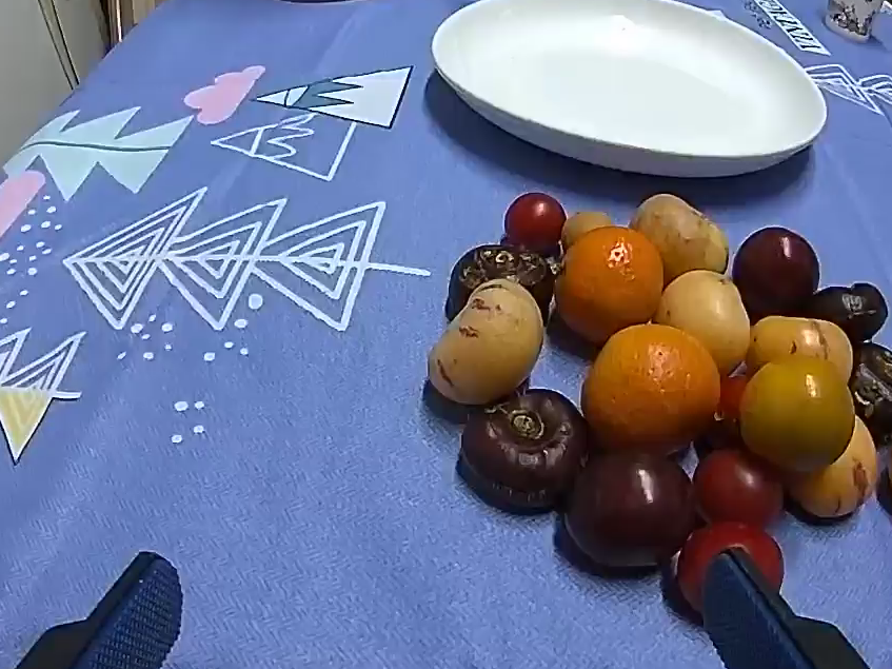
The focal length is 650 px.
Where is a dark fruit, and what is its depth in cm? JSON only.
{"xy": [527, 447], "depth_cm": 20.7}
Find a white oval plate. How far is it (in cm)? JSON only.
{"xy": [602, 76], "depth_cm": 40.5}
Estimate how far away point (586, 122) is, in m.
0.36
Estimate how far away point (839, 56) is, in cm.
48.5
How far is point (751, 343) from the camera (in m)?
0.22
